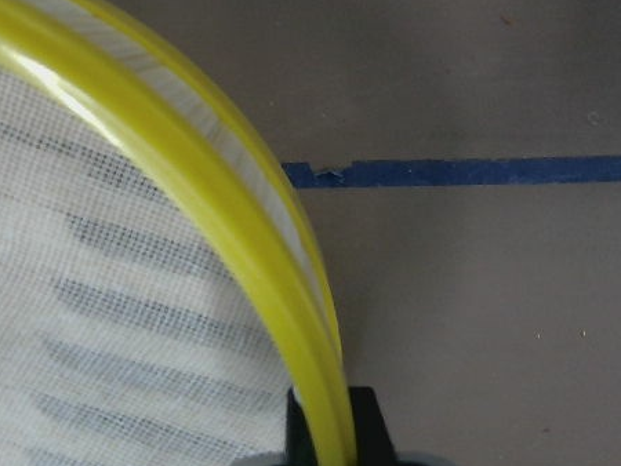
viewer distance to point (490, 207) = 0.25 m
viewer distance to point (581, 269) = 0.26 m
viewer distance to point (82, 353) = 0.15 m
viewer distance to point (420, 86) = 0.24 m
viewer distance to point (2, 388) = 0.16 m
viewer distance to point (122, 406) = 0.16 m
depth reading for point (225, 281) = 0.15 m
